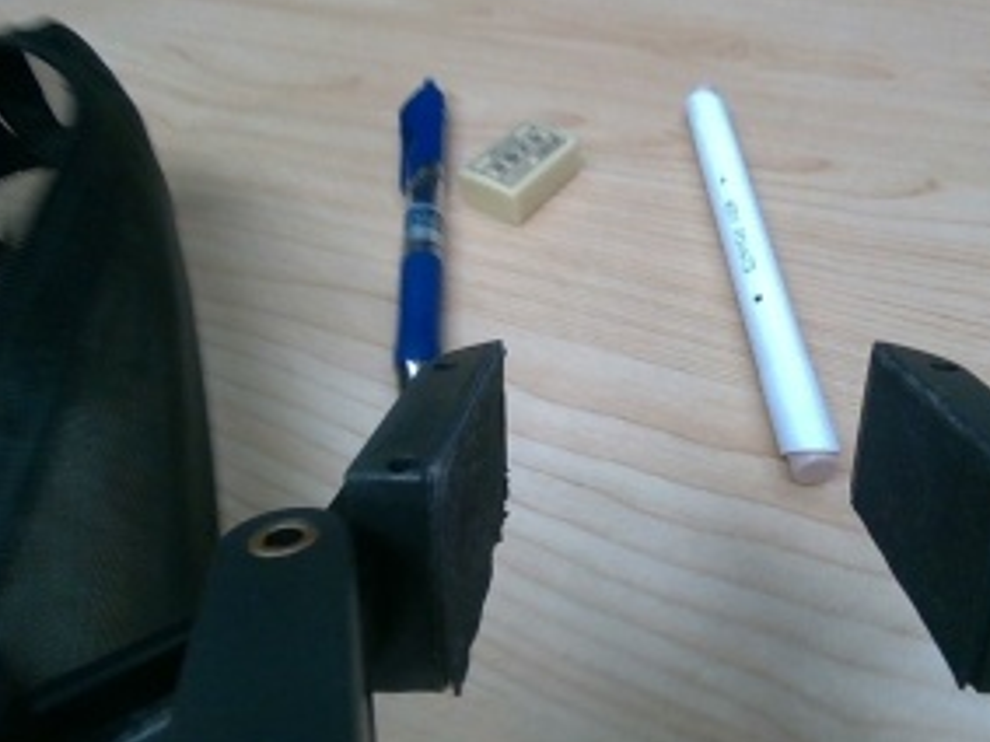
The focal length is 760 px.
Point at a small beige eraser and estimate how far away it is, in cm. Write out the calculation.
Pixel: (519, 173)
Endpoints: (478, 208), (561, 134)
Size in pixels = √((561 - 478)² + (208 - 134)²) = 111 px
Physical size ≈ 3.5 cm
Distance from the camera = focal length × physical size / size in pixels = 760 × 3.5 / 111 = 24.0 cm
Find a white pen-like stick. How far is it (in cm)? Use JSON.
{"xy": [785, 369], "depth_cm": 17.7}
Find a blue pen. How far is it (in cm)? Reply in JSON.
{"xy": [421, 117], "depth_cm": 25.3}
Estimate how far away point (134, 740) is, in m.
0.06
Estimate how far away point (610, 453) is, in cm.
17.7
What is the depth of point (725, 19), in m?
0.30
